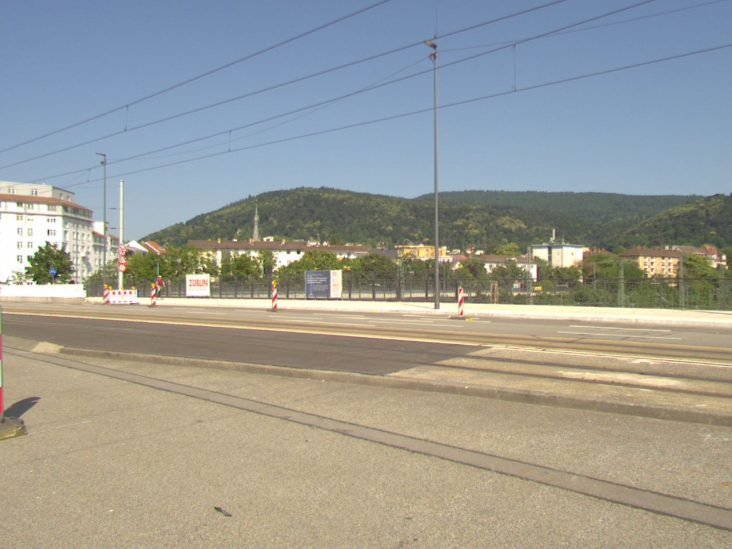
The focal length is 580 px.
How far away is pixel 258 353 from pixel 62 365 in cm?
327

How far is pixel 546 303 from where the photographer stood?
28072 mm

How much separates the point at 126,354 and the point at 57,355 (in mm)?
1994

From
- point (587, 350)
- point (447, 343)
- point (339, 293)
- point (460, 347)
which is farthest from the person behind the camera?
point (339, 293)

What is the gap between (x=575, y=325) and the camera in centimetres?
1905

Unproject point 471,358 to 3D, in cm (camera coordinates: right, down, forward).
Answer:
(158, 122, 869)

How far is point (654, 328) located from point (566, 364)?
37.2 ft

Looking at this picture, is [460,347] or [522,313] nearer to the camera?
[460,347]

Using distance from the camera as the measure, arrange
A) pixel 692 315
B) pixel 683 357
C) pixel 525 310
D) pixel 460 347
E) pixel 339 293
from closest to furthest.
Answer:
pixel 683 357 → pixel 460 347 → pixel 692 315 → pixel 525 310 → pixel 339 293

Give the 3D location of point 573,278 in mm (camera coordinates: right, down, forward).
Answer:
(9740, 197, 27226)

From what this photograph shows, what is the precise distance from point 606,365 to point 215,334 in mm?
8495

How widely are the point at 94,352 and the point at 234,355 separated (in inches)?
110

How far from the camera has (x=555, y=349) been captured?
966 centimetres

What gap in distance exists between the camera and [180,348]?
33.9 feet

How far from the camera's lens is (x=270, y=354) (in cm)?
934

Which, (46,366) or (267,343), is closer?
(46,366)

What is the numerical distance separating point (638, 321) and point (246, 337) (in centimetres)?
1469

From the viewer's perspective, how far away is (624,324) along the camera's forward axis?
20.1 metres

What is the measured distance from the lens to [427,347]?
10126 millimetres

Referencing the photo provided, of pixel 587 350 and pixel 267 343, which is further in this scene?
pixel 267 343

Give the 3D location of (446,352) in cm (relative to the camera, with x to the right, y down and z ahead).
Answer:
(132, 123, 944)

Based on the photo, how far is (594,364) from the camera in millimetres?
7951

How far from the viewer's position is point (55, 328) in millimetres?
15607
